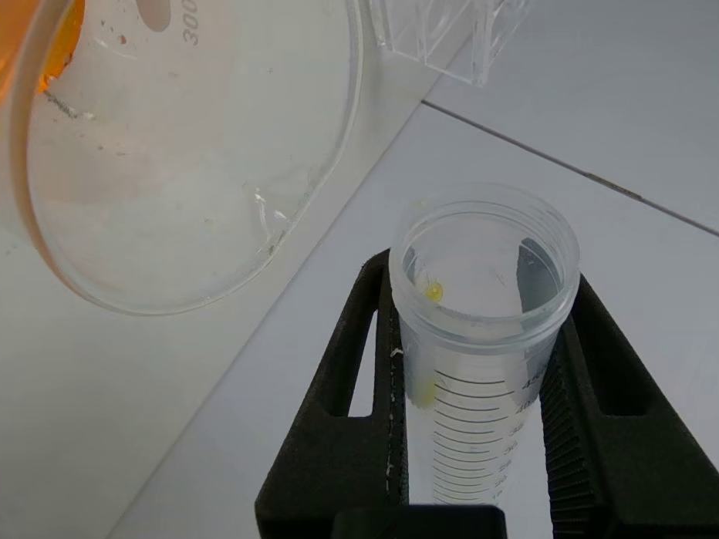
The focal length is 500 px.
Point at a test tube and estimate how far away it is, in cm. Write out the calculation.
Position in the image: (477, 326)
Opposite edges: (402, 343), (553, 343)
Size in the image = 553 - 402 = 151 px
Real size ≈ 4.0 cm
Depth = focal length × real size / size in the image = 500 × 4.0 / 151 = 13.2 cm
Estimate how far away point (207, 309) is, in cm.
29.8
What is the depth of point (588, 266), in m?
0.367
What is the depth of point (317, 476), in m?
0.096
